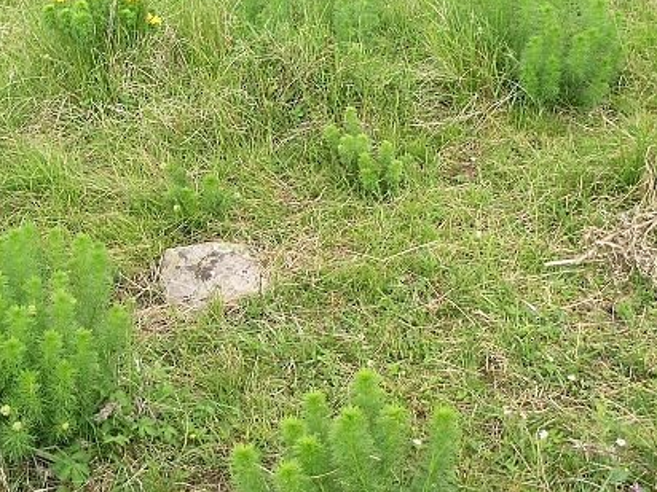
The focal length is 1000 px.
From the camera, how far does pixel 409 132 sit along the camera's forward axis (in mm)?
3790

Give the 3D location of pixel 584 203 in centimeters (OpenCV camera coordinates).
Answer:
(88, -15, 339)

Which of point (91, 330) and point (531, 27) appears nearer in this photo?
point (91, 330)

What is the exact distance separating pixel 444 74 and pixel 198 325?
4.86 ft

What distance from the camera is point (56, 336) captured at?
8.59 ft

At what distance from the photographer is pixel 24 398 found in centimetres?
264

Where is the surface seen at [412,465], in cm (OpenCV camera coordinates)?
(21, 54, 251)

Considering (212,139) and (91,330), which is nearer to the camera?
(91,330)

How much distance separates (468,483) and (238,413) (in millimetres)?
676

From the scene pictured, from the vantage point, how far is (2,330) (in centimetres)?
270

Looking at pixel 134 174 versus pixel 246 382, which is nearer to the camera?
pixel 246 382

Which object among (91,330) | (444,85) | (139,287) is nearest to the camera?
(91,330)

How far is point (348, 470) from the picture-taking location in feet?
7.65

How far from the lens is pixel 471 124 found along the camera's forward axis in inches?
150

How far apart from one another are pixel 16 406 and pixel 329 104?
69.1 inches

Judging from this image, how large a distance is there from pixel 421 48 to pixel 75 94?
1403mm

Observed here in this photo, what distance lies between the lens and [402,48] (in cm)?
412

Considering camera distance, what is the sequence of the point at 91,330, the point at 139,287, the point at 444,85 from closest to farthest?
the point at 91,330 < the point at 139,287 < the point at 444,85

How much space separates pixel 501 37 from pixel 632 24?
2.08 feet

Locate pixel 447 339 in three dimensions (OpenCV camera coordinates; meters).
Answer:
(0.36, 0.28, 3.02)

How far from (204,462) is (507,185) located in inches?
58.7

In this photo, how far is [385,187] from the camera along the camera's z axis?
3.57 metres

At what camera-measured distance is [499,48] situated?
3.93 meters
